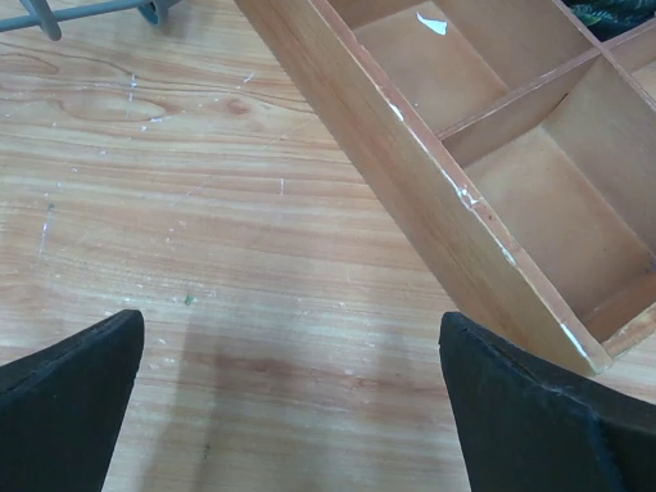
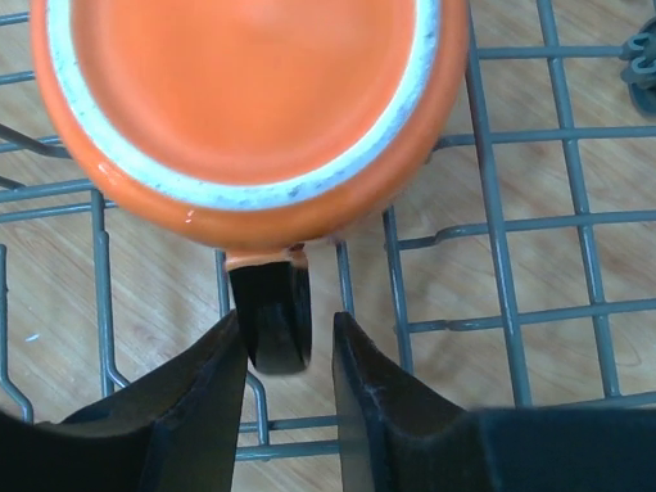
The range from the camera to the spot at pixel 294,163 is 3.3 inches.
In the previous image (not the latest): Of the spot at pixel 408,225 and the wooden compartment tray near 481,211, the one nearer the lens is the wooden compartment tray near 481,211.
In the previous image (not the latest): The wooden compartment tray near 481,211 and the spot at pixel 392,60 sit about 4.3 inches from each other.
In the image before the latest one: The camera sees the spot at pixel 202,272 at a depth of 7.5 inches.
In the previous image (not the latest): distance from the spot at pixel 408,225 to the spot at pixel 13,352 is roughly 6.0 inches
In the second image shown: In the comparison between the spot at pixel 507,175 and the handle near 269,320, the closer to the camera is the handle near 269,320.
